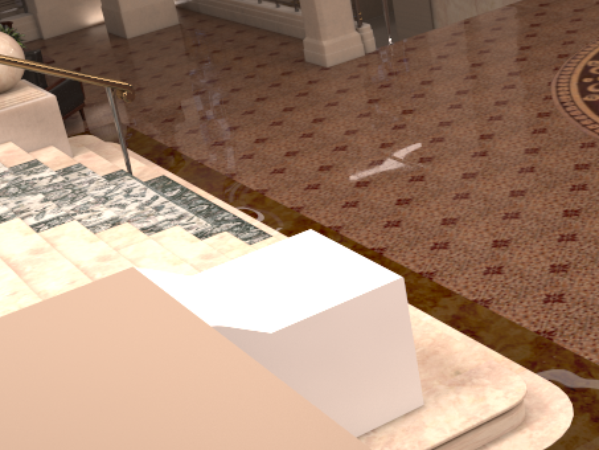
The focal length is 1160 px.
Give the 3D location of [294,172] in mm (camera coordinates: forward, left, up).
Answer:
(8968, 38, 395)

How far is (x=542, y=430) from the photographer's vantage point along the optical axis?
5.20 meters

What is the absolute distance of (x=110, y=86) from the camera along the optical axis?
28.4 ft

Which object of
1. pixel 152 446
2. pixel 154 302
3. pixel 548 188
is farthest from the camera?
pixel 548 188

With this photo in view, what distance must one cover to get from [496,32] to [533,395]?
678cm

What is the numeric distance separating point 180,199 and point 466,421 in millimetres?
3832

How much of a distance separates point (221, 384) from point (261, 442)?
454 millimetres

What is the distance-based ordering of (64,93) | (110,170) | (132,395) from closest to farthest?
(132,395) → (110,170) → (64,93)

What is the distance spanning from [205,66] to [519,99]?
160 inches

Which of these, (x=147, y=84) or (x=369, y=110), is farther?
(x=147, y=84)

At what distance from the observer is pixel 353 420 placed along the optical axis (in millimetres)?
5140

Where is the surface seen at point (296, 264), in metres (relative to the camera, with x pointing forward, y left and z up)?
(5.40, 0.01, -0.18)

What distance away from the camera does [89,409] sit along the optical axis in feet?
13.7

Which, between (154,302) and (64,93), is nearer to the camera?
(154,302)

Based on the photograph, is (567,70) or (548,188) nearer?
(548,188)

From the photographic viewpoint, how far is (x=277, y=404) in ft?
13.0

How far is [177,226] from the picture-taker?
7.12 metres

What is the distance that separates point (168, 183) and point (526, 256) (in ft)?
10.0

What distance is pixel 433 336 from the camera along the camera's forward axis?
5894mm

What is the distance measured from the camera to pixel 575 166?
805 cm

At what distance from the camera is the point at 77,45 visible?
14581mm

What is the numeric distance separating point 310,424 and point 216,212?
4.36 meters

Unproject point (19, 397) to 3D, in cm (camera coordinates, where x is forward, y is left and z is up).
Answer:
(436, 105, -65)
